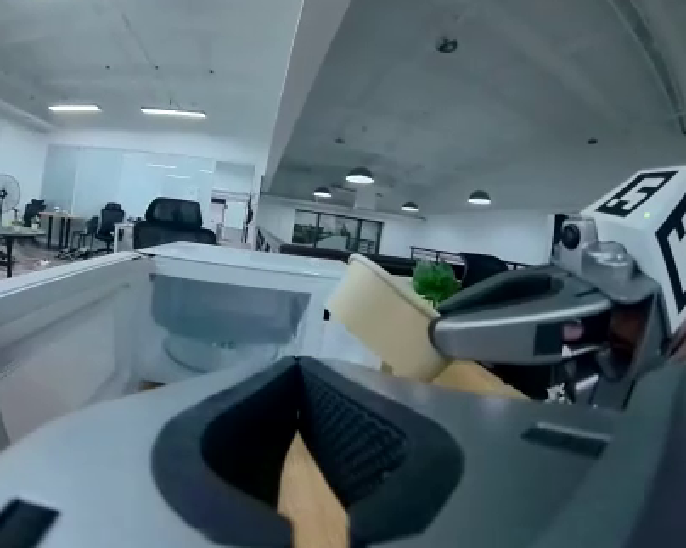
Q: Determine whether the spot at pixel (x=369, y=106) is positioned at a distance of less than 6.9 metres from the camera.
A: yes
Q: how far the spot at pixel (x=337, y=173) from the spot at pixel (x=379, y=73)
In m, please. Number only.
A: 3.76
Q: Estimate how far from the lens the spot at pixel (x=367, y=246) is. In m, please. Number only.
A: 7.35
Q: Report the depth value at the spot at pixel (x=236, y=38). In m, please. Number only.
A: 2.33
